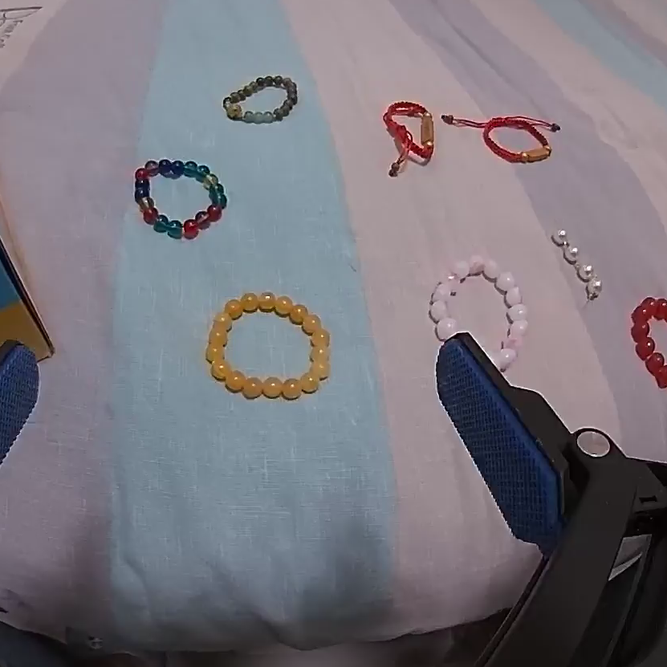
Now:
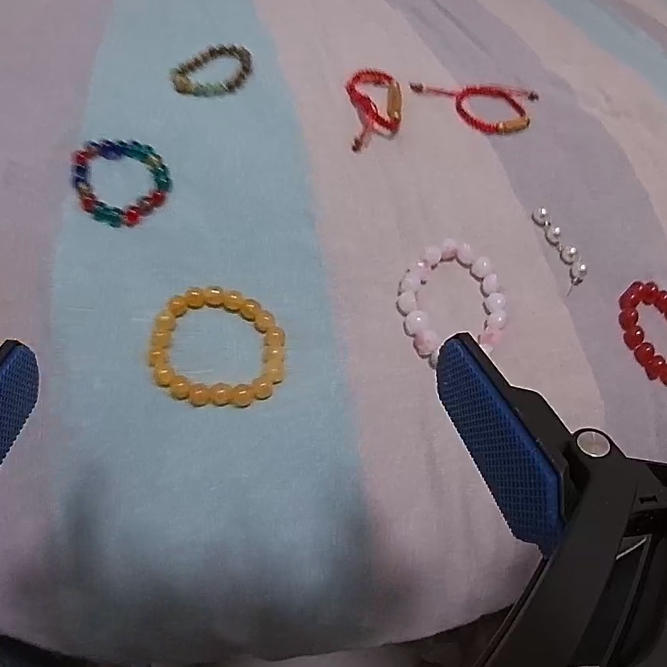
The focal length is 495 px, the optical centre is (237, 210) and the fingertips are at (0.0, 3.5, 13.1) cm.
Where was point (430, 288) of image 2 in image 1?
[458, 299]
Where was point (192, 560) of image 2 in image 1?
[240, 541]
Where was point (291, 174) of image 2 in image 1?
[335, 195]
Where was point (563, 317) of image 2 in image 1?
[580, 328]
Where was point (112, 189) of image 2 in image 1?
[171, 204]
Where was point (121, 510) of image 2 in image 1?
[175, 493]
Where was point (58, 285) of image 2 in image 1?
[123, 287]
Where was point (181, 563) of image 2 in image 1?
[230, 544]
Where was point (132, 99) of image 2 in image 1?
[186, 122]
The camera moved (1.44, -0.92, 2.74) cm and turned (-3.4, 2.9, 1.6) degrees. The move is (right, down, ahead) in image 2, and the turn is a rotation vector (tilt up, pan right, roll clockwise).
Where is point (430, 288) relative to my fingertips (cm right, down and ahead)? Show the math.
Match in image 1: (458, 299)
Lens distortion: too large to triangulate
Depth by eye ~ 25.1 cm
Right of the camera ~ 10.4 cm
Down from the camera ~ 4.2 cm
Offset = (right, down, depth) - fingertips = (10.4, 4.2, 25.1) - (0.0, 3.5, 13.1) = (10.4, 0.7, 12.0) cm
Between the fingers? no
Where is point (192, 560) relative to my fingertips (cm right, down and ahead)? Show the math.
Match in image 1: (240, 541)
Lens distortion: too large to triangulate
Depth by eye ~ 16.5 cm
Right of the camera ~ -1.9 cm
Down from the camera ~ 14.4 cm
Offset = (right, down, depth) - fingertips = (-1.9, 14.4, 16.5) - (0.0, 3.5, 13.1) = (-1.9, 10.9, 3.4) cm
Between the fingers? no
